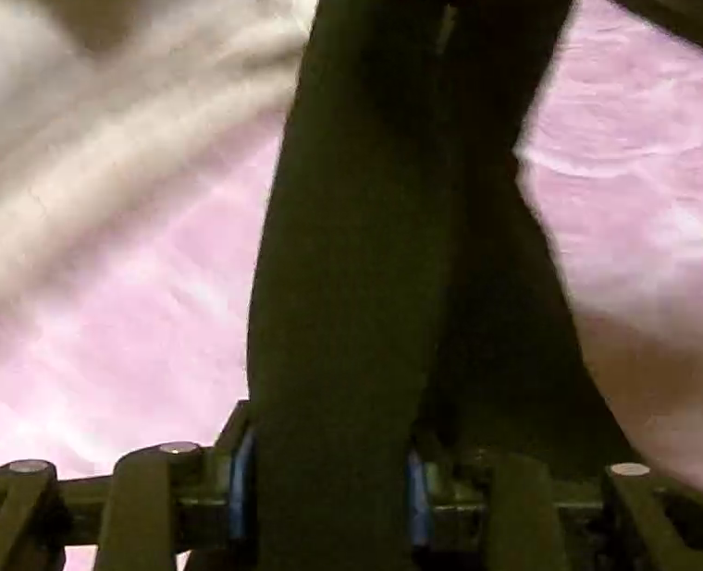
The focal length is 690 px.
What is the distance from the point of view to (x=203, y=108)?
0.576 m

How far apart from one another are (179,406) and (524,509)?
1.257ft

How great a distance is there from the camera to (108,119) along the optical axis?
1.782 feet

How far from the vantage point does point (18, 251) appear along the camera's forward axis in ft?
1.644

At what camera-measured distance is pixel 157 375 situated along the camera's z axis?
459 mm

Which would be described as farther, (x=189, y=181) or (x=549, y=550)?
(x=189, y=181)

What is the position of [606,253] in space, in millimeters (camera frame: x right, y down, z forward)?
(172, -21, 440)

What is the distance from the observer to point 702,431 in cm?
33.7

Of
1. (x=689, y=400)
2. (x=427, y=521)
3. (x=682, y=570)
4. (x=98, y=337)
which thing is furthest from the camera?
(x=98, y=337)

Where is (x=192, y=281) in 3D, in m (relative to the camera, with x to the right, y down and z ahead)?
(-0.121, -0.003, 0.515)

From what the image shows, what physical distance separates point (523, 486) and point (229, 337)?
0.394 metres

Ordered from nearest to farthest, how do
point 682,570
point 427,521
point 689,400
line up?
point 682,570 → point 427,521 → point 689,400

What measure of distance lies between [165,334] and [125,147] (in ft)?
0.566

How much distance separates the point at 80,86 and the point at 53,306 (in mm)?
188

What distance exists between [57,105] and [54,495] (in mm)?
515

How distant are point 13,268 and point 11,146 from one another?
100 millimetres

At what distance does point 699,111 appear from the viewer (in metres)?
0.515

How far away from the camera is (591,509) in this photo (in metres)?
0.087

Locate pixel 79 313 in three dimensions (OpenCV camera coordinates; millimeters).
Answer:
(-217, 23, 517)

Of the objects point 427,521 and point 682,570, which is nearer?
point 682,570

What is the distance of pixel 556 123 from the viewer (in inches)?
21.24

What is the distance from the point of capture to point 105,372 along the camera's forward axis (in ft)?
1.546

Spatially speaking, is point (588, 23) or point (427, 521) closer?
point (427, 521)
